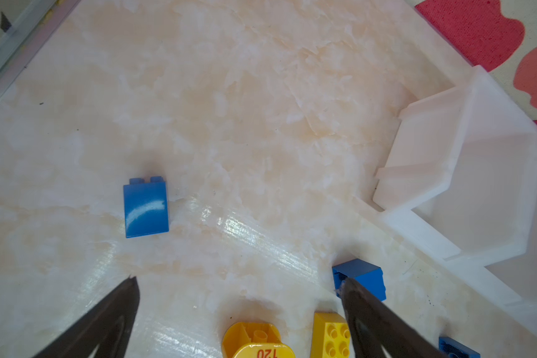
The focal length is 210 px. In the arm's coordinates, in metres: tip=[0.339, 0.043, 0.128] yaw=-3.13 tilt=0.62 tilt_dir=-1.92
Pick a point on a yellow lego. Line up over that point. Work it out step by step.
Yellow lego: at (330, 343)
Spot straight below the gripper: (208, 236)
Gap right in the picture ≈ 0.126 m
Gap up in the picture ≈ -0.104 m
Picture right, in the arm's axes = (cos(yaw), sin(yaw)) = (cos(-3.13), sin(-3.13)) = (-1.000, -0.012)
Picture up, in the arm's axes = (-sin(yaw), cos(yaw)) = (0.012, -1.000)
Move = gap right × picture right + gap up × picture up = 0.126 × (-1.000, -0.012) + (-0.104) × (0.012, -1.000) = (-0.127, 0.102) m
New position = tip + move = (0.339, 0.043) + (-0.127, 0.102) = (0.212, 0.145) m
Length of the move = √((-0.127)² + 0.102²) = 0.163 m
Lined up before the move (within 0.02 m)? 0.163 ≥ 0.02, so no
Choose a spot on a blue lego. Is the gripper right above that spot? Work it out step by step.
Blue lego: at (145, 196)
Spot straight below the gripper: (208, 236)
Gap right in the picture ≈ -0.055 m
Gap up in the picture ≈ 0.038 m
Picture right, in the arm's axes = (cos(yaw), sin(yaw)) = (cos(-3.13), sin(-3.13)) = (-1.000, -0.012)
Picture up, in the arm's axes = (-sin(yaw), cos(yaw)) = (0.012, -1.000)
Move = gap right × picture right + gap up × picture up = -0.055 × (-1.000, -0.012) + 0.038 × (0.012, -1.000) = (0.055, -0.037) m
New position = tip + move = (0.339, 0.043) + (0.055, -0.037) = (0.394, 0.006) m
Length of the move = √(0.055² + (-0.037)²) = 0.066 m
Lined up (within 0.02 m)? 0.066 ≥ 0.02, so no
